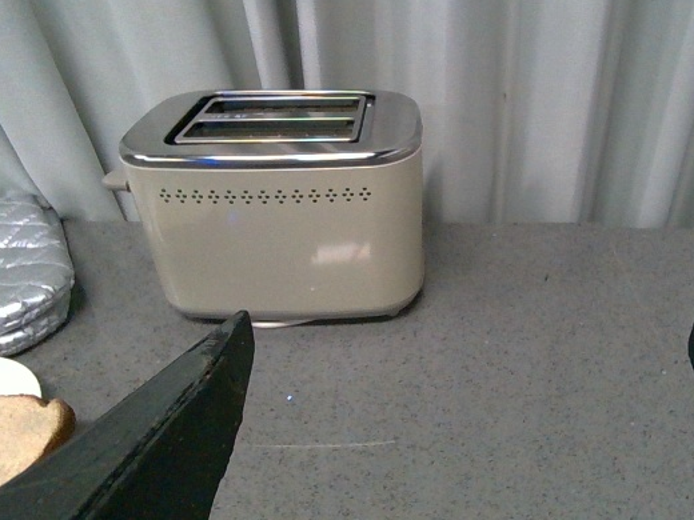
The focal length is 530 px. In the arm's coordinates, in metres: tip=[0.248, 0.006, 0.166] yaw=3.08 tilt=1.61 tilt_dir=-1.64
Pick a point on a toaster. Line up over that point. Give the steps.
Toaster: pixel (278, 199)
Spot straight below the gripper: below the picture
Offset right in the picture ≈ -0.122 m
Offset up in the picture ≈ 0.297 m
Picture right, in the arm's axes = (cos(yaw), sin(yaw)) = (cos(3.08), sin(3.08)) = (-0.998, 0.062)
Picture up, in the arm's axes = (-sin(yaw), cos(yaw)) = (-0.062, -0.998)
Move = offset right × picture right + offset up × picture up = -0.122 × (-0.998, 0.062) + 0.297 × (-0.062, -0.998) = (0.103, -0.304) m
Target = tip + move = (0.248, 0.006) + (0.103, -0.304) = (0.351, -0.298) m
Length of the move = √(0.103² + (-0.304)²) = 0.321 m
Lined up before the move (within 0.02 m)? 0.321 ≥ 0.02, so no
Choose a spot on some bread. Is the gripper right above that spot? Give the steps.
Bread: pixel (30, 427)
Spot straight below the gripper: below the picture
Offset right in the picture ≈ -0.293 m
Offset up in the picture ≈ 0.182 m
Picture right, in the arm's axes = (cos(yaw), sin(yaw)) = (cos(3.08), sin(3.08)) = (-0.998, 0.062)
Picture up, in the arm's axes = (-sin(yaw), cos(yaw)) = (-0.062, -0.998)
Move = offset right × picture right + offset up × picture up = -0.293 × (-0.998, 0.062) + 0.182 × (-0.062, -0.998) = (0.281, -0.200) m
Target = tip + move = (0.248, 0.006) + (0.281, -0.200) = (0.529, -0.194) m
Length of the move = √(0.281² + (-0.200)²) = 0.345 m
Lined up (within 0.02 m)? 0.345 ≥ 0.02, so no
